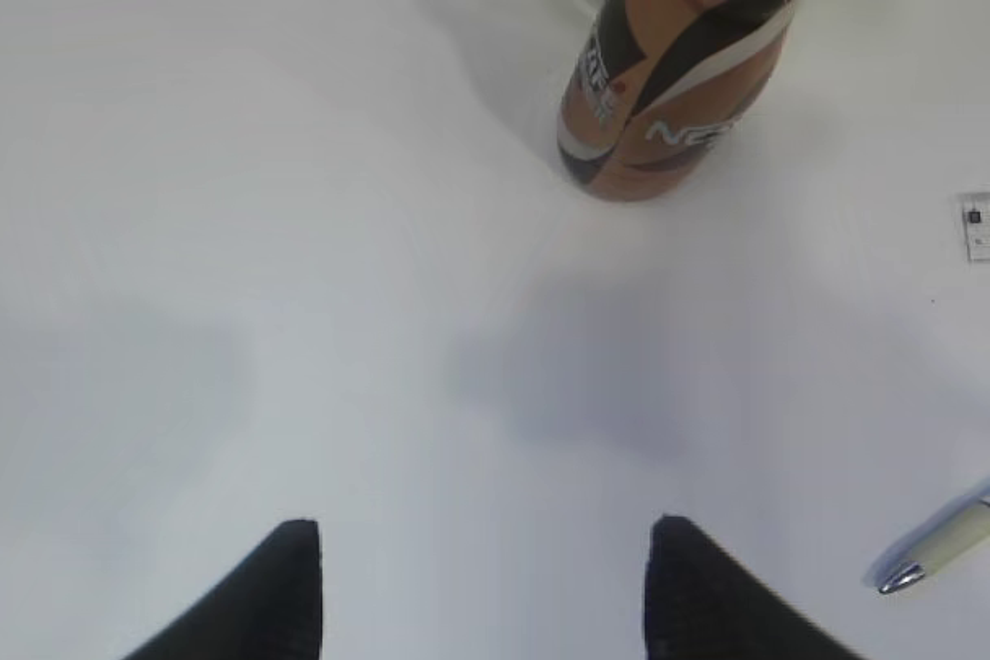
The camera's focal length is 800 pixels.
The gap from the gripper tips to the brown coffee bottle located at (670, 72) is around 17.5 centimeters.
